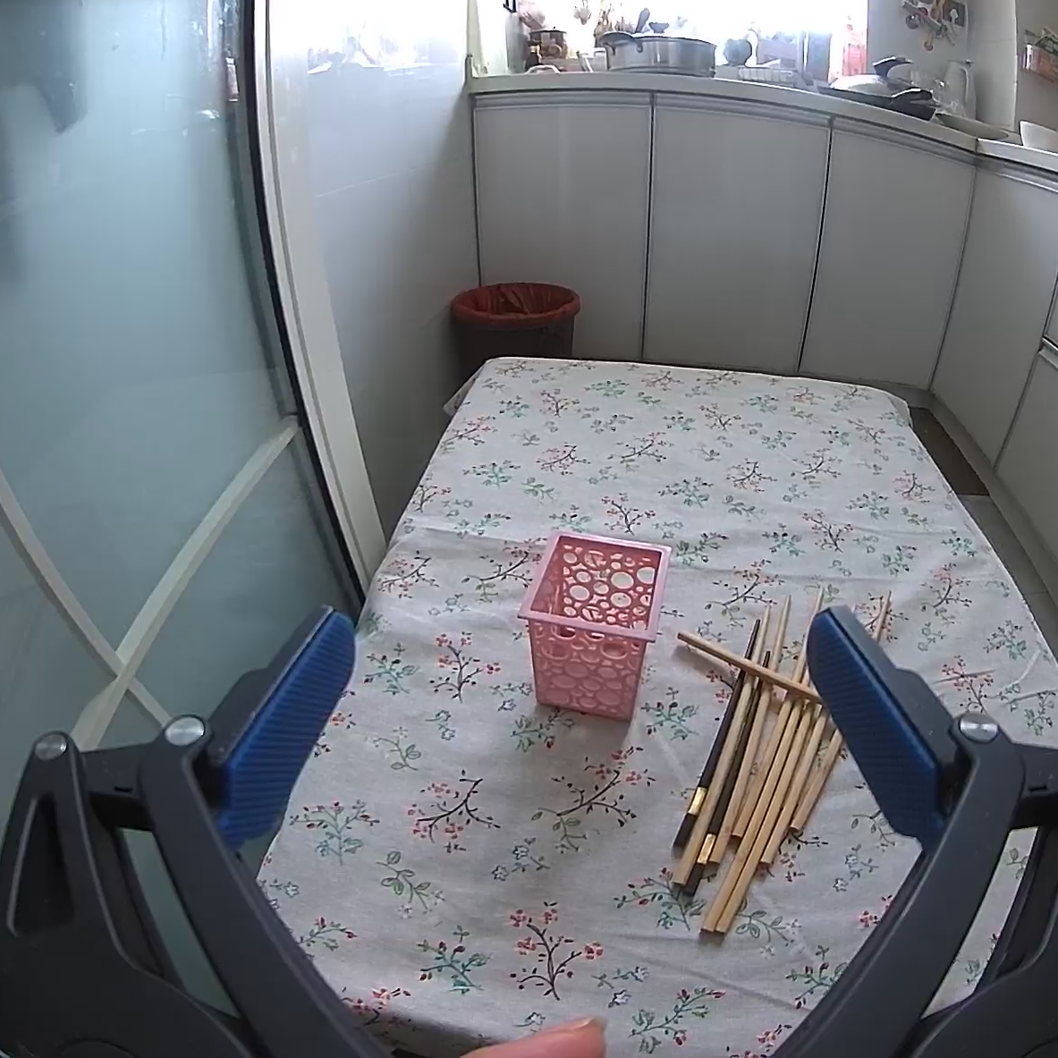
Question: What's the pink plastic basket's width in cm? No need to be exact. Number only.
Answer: 8

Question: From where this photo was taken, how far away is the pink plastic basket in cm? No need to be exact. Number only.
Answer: 30

